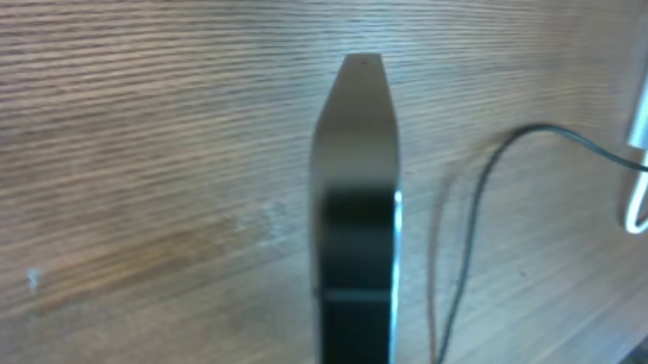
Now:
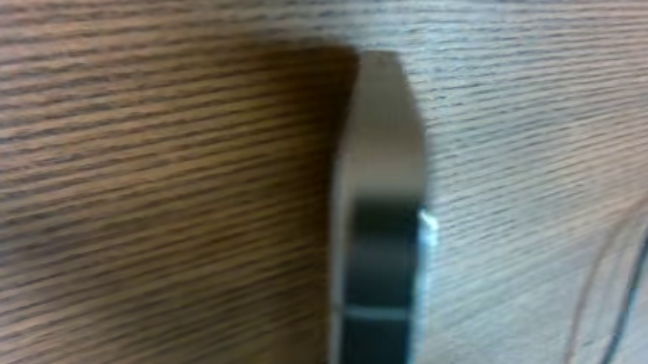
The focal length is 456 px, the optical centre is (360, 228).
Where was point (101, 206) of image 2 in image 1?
[20, 118]
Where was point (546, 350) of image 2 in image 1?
[413, 282]
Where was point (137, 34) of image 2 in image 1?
[40, 7]
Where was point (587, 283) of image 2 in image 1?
[437, 223]
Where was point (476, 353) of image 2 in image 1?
hidden
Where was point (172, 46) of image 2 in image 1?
[64, 16]
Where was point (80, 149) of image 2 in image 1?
[4, 78]
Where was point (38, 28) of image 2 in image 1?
out of view
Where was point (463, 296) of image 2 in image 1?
hidden
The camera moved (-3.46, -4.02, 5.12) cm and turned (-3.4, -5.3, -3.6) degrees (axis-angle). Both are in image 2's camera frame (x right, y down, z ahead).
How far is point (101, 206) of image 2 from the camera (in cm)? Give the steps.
Match in image 1: (20, 118)
Lens distortion: small
Without the rotation = (20, 118) rotated by (3.4, 5.3, 3.6) degrees = (84, 77)
Disparity in y = 77 - 206 = -129 px
Pixels from centre = 77 - 228 = -151 px
Depth = (focal length × move down - pixels from centre × move ahead) / disparity = (456 × (-4.02) - (-151) × 5.12) / (-129) = (-1833.12 - (-773.12)) / (-129) = -1060 / (-129) = 8.2 cm
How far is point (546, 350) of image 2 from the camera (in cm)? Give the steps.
Match in image 1: (413, 282)
Lens distortion: small
Without the rotation = (413, 282) rotated by (3.4, 5.3, 3.6) degrees = (453, 260)
Disparity in x = 453 - 546 = -93 px
Pixels from centre = 453 - 360 = 93 px
Depth = (focal length × move right - pixels from centre × move ahead) / disparity = (456 × (-3.46) - 93 × 5.12) / (-93) = (-1577.76 - 476.16) / (-93) = -2053.92 / (-93) = 22.1 cm
